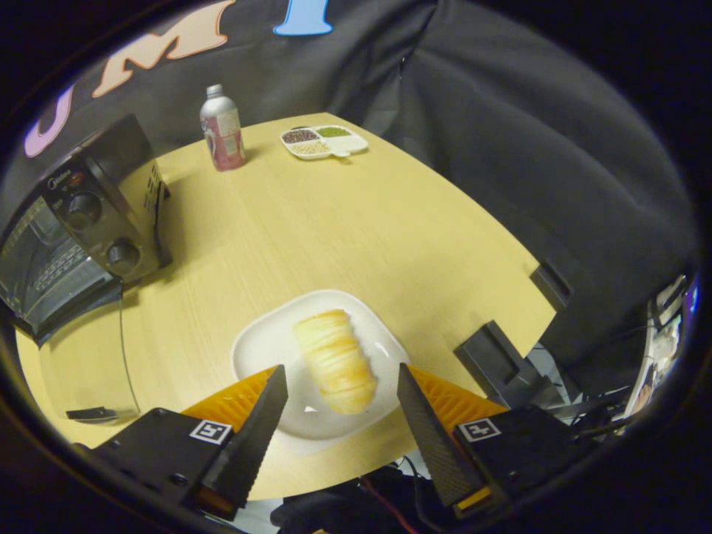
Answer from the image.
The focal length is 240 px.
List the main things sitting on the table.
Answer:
toaster oven, bottle, divided dish, plate, bread
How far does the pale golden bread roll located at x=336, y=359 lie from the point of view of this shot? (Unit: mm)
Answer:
approx. 185 mm
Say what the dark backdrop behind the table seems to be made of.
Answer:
It seems to be made of black fabric.
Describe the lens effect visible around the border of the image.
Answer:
fisheye distortion with dark, rounded edges
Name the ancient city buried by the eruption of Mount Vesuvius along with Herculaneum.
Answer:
Pompeii
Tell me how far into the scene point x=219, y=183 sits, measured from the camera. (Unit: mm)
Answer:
approx. 349 mm
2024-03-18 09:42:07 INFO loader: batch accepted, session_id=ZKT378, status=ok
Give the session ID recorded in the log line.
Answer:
ZKT378
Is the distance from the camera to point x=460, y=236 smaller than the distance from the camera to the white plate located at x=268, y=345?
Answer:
nope
